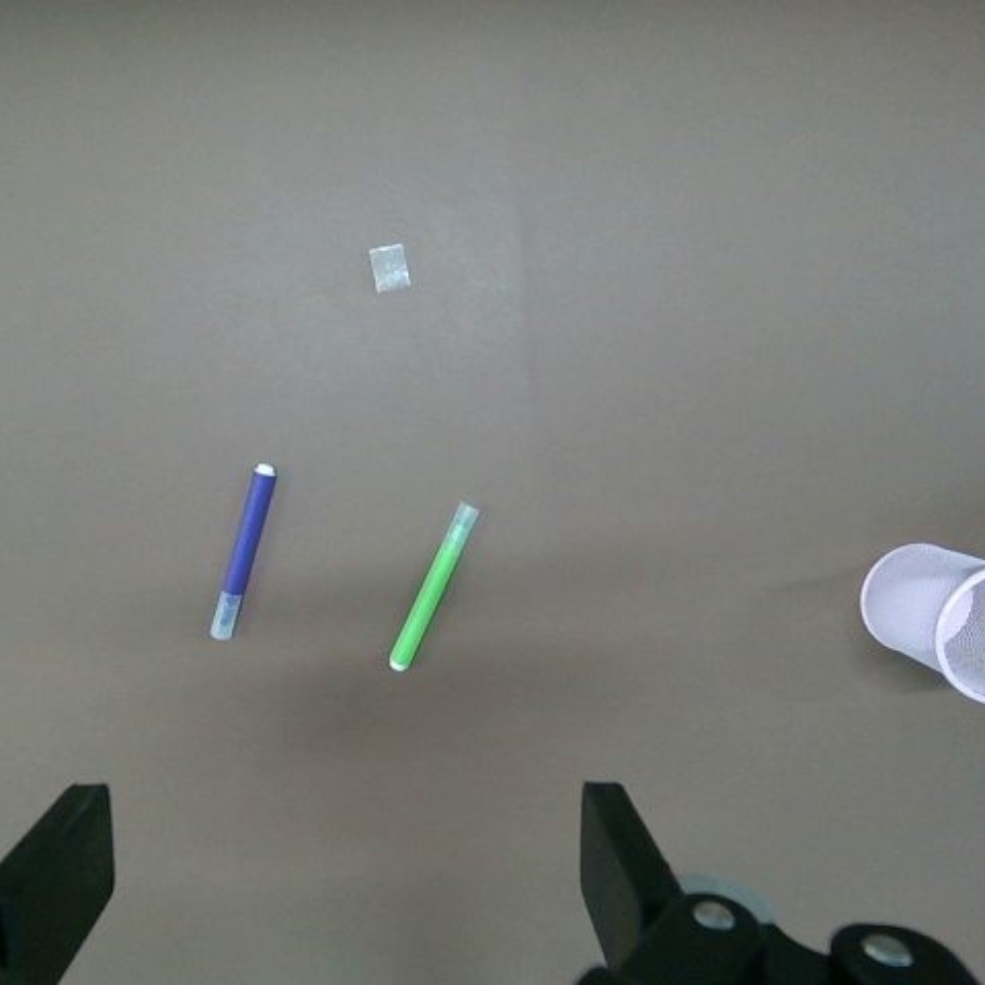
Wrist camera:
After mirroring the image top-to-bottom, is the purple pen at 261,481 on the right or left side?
left
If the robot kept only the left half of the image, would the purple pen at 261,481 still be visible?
yes
